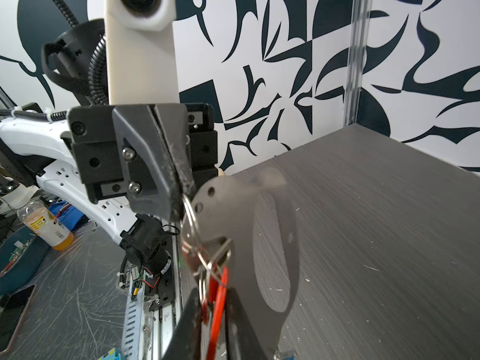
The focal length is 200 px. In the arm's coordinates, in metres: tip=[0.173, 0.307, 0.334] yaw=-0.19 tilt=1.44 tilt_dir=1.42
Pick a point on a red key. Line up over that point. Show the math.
Red key: pixel (218, 299)
Going straight down, the gripper lands at: (212, 297)
Error right in the image: about 0.005 m
Error up in the image: about -0.007 m
Image right, in the arm's axes = (cos(yaw), sin(yaw)) = (cos(-0.19), sin(-0.19)) = (0.982, -0.189)
Image up, in the arm's axes = (-sin(yaw), cos(yaw)) = (0.189, 0.982)
Move = error right * image right + error up * image up = 0.005 * (0.982, -0.189) + (-0.007) * (0.189, 0.982) = (0.004, -0.008) m
Goal = tip + move = (0.173, 0.307) + (0.004, -0.008) = (0.177, 0.299) m
Distance to move = sqrt(0.004^2 + (-0.008)^2) = 0.009 m
Lined up before the move (within 0.02 m)? 0.009 < 0.02, so yes
